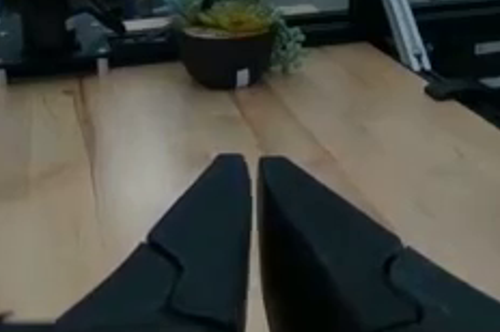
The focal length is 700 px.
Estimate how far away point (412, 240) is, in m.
0.43
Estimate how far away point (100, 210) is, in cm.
47.9
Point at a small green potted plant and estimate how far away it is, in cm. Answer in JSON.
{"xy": [240, 42], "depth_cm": 65.5}
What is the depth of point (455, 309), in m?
0.06
